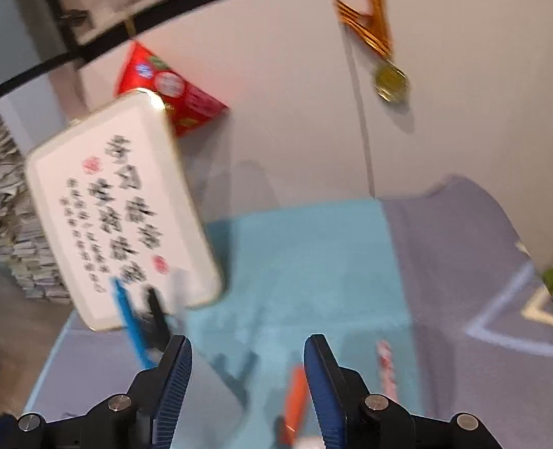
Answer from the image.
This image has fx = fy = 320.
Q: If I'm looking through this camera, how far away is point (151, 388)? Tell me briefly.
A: Somewhere near 7.4 cm.
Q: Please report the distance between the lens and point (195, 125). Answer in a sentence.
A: Its depth is about 53.3 cm.
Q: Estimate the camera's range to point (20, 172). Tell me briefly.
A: Estimated at 75.7 cm.
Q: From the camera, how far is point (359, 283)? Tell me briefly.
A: Estimated at 30.2 cm.
